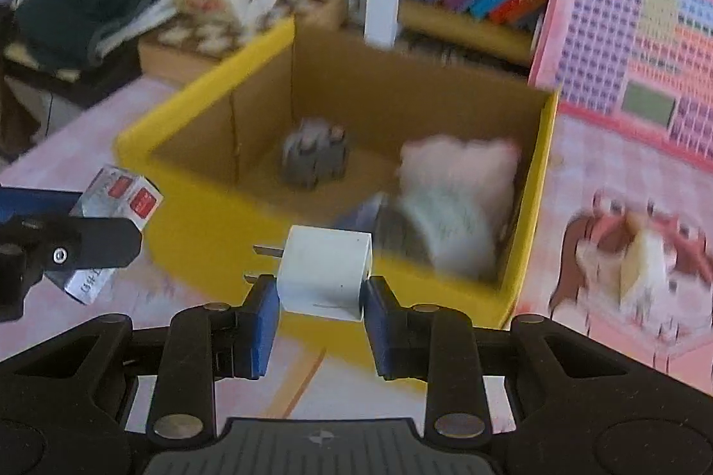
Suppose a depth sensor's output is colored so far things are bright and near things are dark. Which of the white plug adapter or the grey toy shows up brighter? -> the grey toy
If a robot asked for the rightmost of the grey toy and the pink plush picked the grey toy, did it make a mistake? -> yes
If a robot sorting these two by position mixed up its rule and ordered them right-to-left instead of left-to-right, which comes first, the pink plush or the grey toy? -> the pink plush
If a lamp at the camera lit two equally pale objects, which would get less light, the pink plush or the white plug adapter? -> the pink plush
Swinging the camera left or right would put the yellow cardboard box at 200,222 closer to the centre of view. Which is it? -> left
